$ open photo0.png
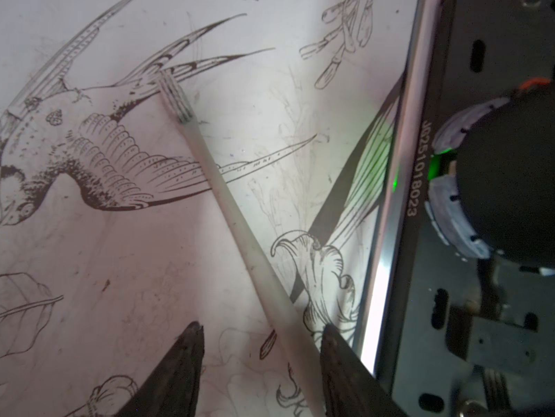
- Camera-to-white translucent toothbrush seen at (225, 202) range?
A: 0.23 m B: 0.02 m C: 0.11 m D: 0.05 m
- C: 0.11 m
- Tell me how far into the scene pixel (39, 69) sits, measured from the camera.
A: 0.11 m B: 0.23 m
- A: 0.11 m
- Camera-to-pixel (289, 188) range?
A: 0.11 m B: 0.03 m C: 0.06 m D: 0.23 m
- A: 0.11 m
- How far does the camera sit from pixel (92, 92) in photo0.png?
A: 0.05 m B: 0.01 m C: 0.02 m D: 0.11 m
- D: 0.11 m
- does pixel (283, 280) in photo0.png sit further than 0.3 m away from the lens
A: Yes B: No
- B: No
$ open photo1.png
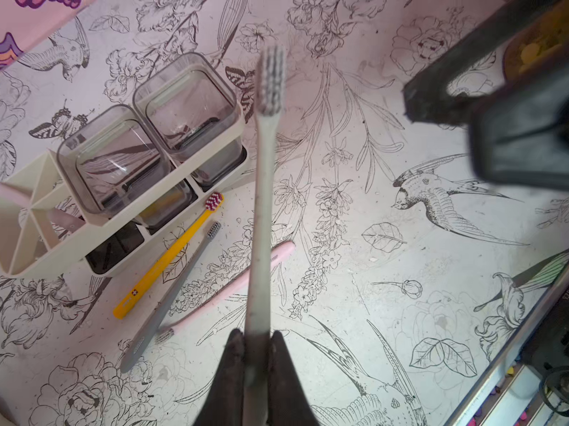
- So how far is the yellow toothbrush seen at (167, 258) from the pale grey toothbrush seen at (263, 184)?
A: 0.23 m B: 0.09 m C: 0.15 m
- A: 0.23 m
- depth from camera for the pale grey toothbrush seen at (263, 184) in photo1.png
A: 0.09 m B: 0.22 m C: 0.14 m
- A: 0.09 m
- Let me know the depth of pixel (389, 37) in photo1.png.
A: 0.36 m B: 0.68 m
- A: 0.36 m
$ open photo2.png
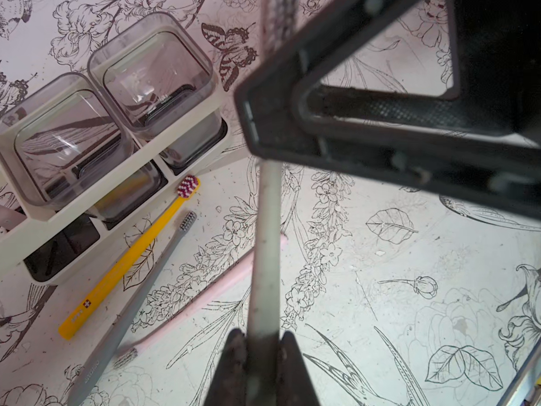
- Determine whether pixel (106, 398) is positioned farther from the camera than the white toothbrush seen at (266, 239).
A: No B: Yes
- B: Yes
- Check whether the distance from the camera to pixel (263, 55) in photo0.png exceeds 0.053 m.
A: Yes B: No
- A: Yes
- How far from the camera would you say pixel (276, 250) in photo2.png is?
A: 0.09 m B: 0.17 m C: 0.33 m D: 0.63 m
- A: 0.09 m
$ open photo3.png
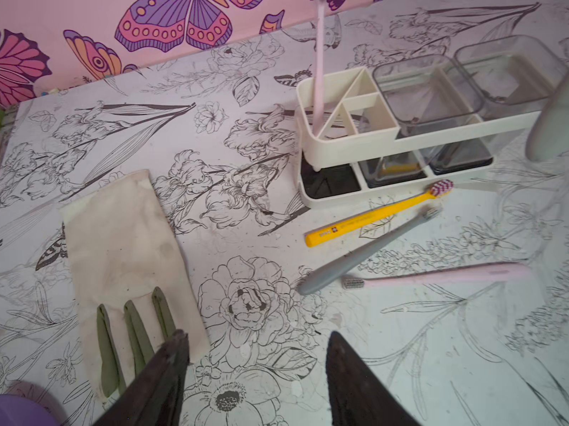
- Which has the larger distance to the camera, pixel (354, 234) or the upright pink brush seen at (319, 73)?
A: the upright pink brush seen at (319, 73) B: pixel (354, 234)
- B: pixel (354, 234)
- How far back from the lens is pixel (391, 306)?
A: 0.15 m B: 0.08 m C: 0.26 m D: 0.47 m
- C: 0.26 m
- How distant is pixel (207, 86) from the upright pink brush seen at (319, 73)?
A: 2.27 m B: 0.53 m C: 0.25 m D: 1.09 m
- C: 0.25 m
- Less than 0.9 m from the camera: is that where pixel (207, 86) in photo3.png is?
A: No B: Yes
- B: Yes
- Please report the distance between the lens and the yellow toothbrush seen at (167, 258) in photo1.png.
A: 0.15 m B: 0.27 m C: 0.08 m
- B: 0.27 m
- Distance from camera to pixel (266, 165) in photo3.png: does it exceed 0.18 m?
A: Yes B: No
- A: Yes
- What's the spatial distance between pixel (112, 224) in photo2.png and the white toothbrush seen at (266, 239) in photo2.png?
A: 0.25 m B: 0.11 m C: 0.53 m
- A: 0.25 m
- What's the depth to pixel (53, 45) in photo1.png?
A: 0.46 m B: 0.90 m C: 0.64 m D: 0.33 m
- D: 0.33 m
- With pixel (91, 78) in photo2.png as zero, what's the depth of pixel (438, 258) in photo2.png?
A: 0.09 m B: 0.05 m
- A: 0.09 m
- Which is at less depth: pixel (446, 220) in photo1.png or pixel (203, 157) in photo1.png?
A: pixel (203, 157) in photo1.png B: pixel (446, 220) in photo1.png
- A: pixel (203, 157) in photo1.png
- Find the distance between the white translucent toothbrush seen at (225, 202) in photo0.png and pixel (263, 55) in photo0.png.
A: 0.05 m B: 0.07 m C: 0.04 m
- B: 0.07 m
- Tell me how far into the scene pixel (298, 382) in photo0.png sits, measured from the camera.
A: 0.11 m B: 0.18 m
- A: 0.11 m
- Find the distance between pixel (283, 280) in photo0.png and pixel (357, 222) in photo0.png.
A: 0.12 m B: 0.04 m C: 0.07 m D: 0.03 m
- B: 0.04 m
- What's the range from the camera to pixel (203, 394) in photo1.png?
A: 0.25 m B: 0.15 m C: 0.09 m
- A: 0.25 m
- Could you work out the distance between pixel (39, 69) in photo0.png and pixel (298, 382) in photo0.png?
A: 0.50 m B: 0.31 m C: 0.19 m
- C: 0.19 m
